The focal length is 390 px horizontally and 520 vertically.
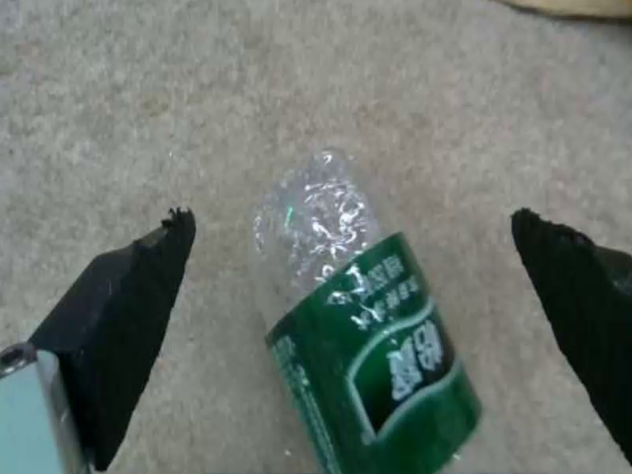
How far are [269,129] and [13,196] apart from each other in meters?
0.134

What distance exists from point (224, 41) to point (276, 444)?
0.172 m

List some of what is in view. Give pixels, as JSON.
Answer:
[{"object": "clear bottle", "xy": [362, 335]}]

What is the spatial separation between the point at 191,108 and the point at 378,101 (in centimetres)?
10.7

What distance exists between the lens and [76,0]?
234 millimetres

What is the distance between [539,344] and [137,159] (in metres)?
0.221

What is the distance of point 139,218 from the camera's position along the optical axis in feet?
0.656

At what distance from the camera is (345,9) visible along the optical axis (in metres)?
0.240

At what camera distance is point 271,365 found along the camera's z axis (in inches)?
7.25

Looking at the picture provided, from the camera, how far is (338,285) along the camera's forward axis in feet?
0.436

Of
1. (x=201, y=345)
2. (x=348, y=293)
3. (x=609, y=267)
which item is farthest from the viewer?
(x=201, y=345)

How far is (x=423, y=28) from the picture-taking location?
23.9 centimetres

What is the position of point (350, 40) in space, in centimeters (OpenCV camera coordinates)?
(2.2, -9.1, 23.4)

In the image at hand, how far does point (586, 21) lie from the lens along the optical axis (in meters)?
0.246

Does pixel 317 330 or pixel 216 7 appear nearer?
pixel 317 330

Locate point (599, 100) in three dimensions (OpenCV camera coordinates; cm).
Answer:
(17.4, -6.3, 23.0)

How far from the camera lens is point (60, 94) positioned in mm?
217

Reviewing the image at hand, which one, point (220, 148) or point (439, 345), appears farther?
point (220, 148)
